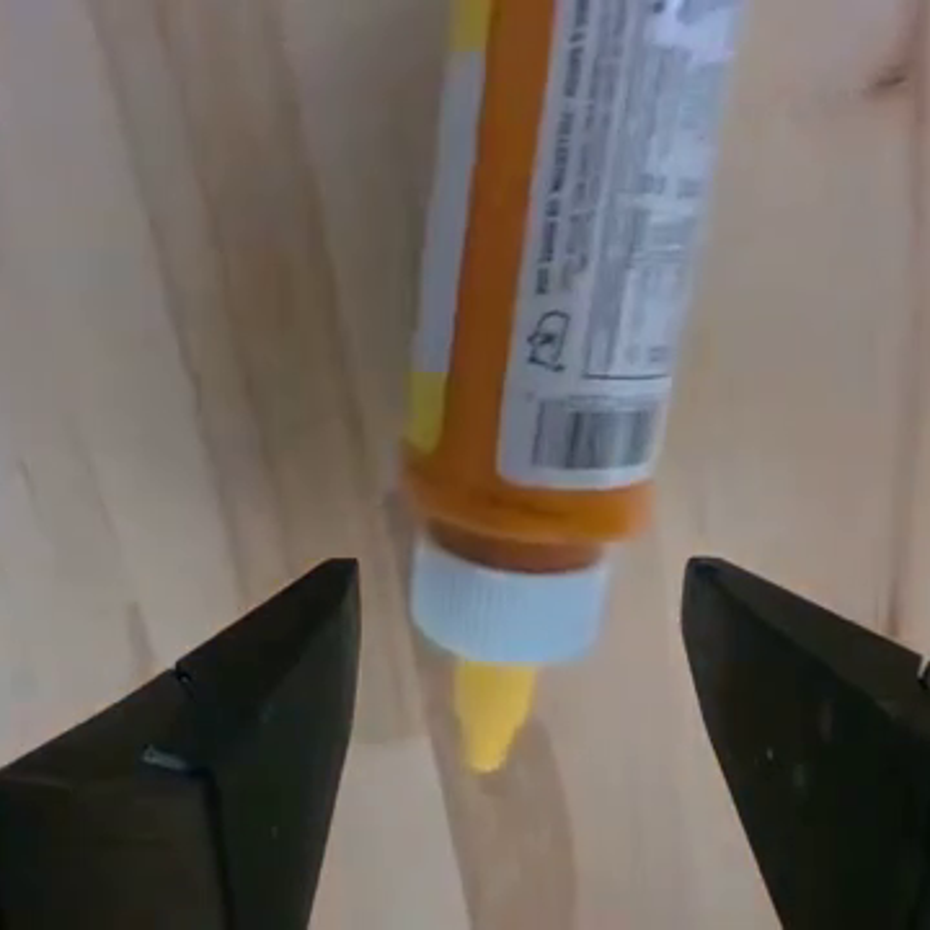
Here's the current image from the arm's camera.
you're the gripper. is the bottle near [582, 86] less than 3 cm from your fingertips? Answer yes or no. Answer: no
